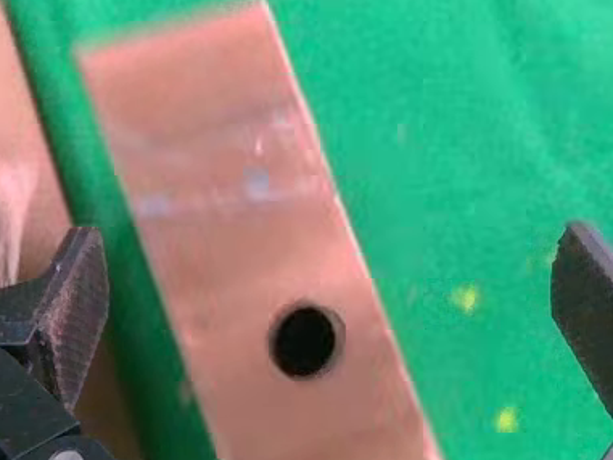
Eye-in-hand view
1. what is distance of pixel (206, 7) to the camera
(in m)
Approx. 0.417 m.
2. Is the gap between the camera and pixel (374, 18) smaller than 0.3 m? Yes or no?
No.
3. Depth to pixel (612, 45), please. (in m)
Approx. 0.463 m.
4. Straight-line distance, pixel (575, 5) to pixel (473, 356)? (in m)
Approx. 0.238 m.
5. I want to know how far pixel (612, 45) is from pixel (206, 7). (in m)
Approx. 0.266 m.
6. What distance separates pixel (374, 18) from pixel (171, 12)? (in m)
Approx. 0.125 m.
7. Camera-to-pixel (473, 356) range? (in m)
Approx. 0.442 m.
